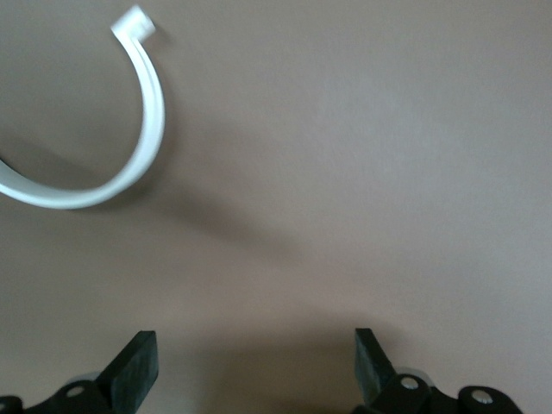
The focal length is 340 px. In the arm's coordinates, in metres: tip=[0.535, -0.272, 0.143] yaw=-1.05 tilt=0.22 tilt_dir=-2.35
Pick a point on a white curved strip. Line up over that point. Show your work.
White curved strip: pixel (133, 28)
Going straight down, the gripper lands at: (257, 233)
Error right in the image ≈ -0.083 m
Error up in the image ≈ 0.164 m
Image right, in the arm's axes = (cos(yaw), sin(yaw)) = (cos(-1.05), sin(-1.05)) = (0.498, -0.867)
Image up, in the arm's axes = (-sin(yaw), cos(yaw)) = (0.867, 0.498)
Move = error right * image right + error up * image up = -0.083 * (0.498, -0.867) + 0.164 * (0.867, 0.498) = (0.101, 0.154) m
New position = tip + move = (0.535, -0.272) + (0.101, 0.154) = (0.636, -0.118) m
Length of the move = sqrt(0.101^2 + 0.154^2) = 0.184 m
Lined up before the move (within 0.02 m)? 0.184 >= 0.02, so no
